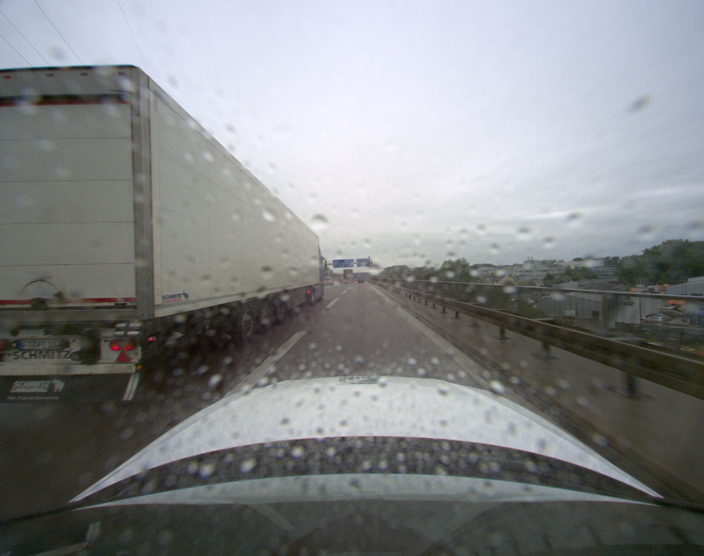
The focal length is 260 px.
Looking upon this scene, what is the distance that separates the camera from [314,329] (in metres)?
7.27

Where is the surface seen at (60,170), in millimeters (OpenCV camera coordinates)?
(-2452, -864, 2178)

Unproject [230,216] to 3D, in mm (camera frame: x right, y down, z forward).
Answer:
(-2447, -1146, 5087)

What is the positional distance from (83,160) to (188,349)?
2455 mm

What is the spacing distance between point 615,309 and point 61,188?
6785 mm

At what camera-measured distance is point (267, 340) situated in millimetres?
6089

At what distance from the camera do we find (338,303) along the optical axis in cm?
1412

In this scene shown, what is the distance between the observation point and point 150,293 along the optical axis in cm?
297

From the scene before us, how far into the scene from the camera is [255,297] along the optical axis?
6.37 m

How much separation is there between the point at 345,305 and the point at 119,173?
1101 centimetres

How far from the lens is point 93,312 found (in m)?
2.44

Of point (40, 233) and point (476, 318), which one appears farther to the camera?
point (476, 318)

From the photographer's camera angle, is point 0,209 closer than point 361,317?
Yes

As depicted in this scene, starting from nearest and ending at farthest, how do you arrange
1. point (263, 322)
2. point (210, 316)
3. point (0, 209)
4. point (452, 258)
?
point (0, 209) < point (210, 316) < point (263, 322) < point (452, 258)

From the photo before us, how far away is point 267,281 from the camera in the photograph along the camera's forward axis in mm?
7131

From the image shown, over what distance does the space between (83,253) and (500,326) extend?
662 centimetres

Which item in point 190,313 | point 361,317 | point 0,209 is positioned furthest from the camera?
point 361,317

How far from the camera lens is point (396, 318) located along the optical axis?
29.6 ft

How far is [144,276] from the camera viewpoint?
288 cm

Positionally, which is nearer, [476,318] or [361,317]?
[476,318]

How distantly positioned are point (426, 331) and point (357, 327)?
1920 mm

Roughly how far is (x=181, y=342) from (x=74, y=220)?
1672 millimetres

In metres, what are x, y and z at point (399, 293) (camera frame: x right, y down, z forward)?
(3.15, 1.22, 19.47)
